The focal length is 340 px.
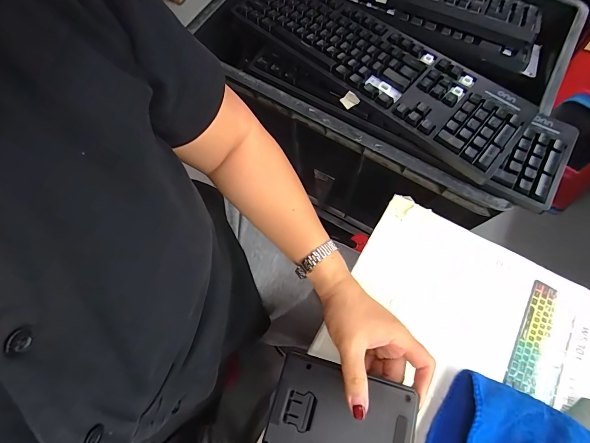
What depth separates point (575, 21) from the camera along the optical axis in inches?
18.57

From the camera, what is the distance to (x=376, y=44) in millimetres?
464

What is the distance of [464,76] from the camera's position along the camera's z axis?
0.43 metres

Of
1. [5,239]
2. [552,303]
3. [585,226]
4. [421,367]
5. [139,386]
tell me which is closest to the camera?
[5,239]

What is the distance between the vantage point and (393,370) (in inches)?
13.58

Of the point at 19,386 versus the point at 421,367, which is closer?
the point at 19,386

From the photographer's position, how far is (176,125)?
0.27 metres

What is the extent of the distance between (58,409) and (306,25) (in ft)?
1.66

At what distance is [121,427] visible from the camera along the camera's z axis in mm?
215

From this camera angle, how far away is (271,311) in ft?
1.54

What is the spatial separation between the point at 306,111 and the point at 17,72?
0.35m

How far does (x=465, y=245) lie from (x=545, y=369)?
33.9 centimetres

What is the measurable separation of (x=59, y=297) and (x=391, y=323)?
0.28 metres

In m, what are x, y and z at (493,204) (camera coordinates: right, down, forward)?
(0.252, -0.021, 0.403)

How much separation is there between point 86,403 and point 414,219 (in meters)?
0.39

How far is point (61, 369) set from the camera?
0.17 m

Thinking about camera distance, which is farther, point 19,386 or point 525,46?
point 525,46

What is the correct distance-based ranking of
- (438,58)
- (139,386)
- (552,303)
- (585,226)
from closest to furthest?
1. (139,386)
2. (552,303)
3. (438,58)
4. (585,226)

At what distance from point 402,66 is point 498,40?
0.18 m

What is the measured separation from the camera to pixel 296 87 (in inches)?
18.57

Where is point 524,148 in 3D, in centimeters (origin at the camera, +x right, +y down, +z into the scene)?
(29.8, -9.5, 40.8)

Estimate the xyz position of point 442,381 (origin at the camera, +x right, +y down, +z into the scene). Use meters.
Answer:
(0.167, 0.178, 0.372)

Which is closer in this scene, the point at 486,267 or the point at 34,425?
the point at 34,425
